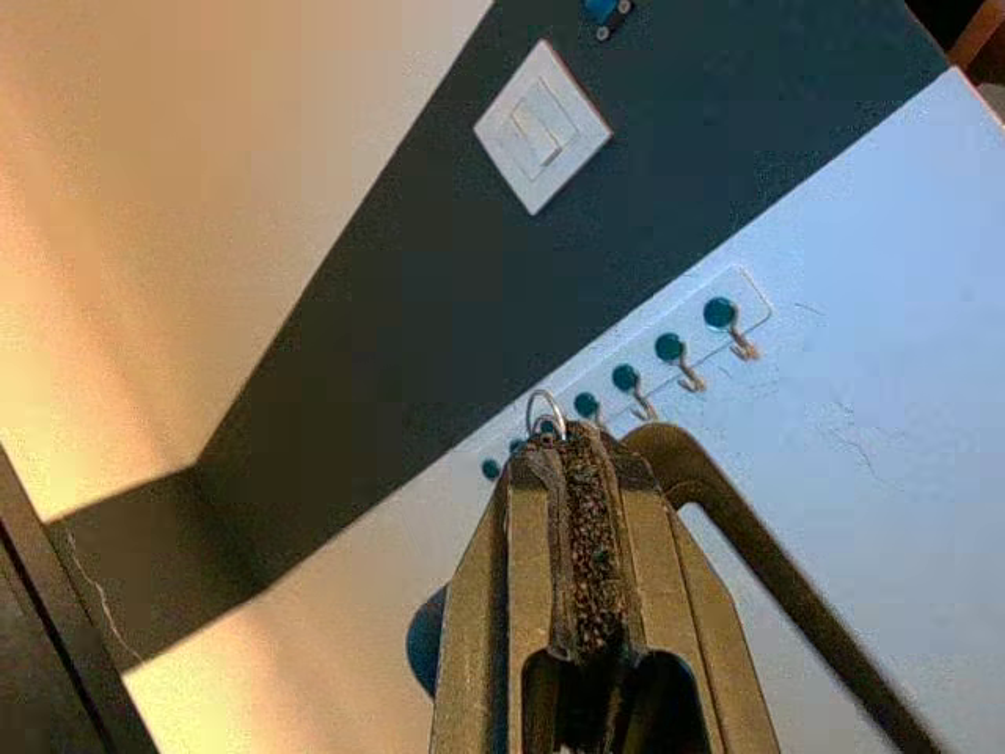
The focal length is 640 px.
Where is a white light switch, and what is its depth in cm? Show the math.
Pixel: (542, 126)
Edge pixels: (496, 169), (578, 87)
Size in pixels = sqrt((578 - 496)**2 + (169 - 87)**2) = 116 px
Actual size ~ 7.5 cm
Depth = focal length * actual size / size in pixels = 640 * 7.5 / 116 = 41.4 cm
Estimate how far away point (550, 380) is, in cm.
45.7
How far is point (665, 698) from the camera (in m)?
0.069
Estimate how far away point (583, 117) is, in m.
0.382
